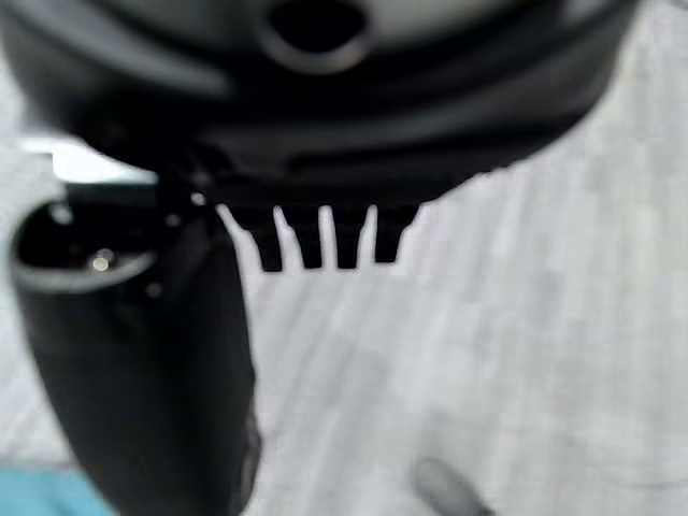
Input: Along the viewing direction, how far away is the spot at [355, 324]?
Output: 71.9 cm
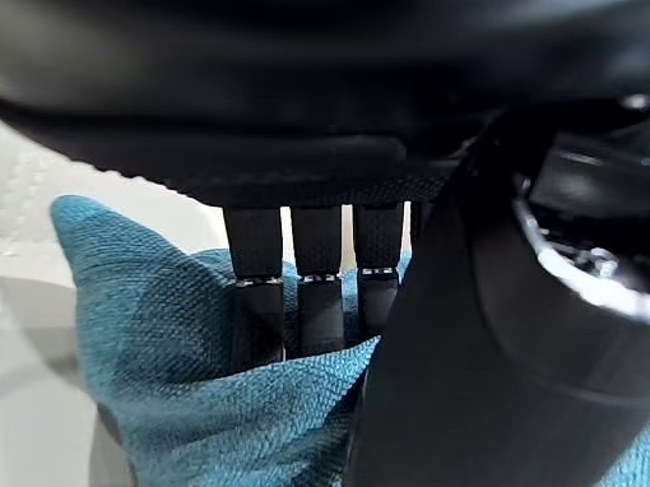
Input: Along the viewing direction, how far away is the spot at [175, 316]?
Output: 10.1 cm
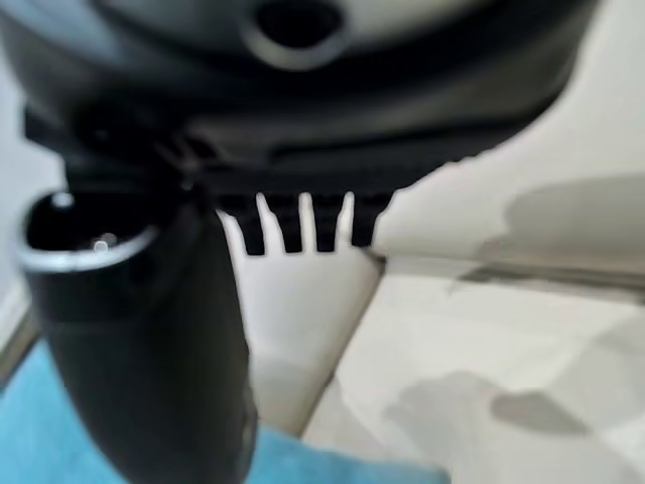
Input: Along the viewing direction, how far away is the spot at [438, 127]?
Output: 5.8 cm
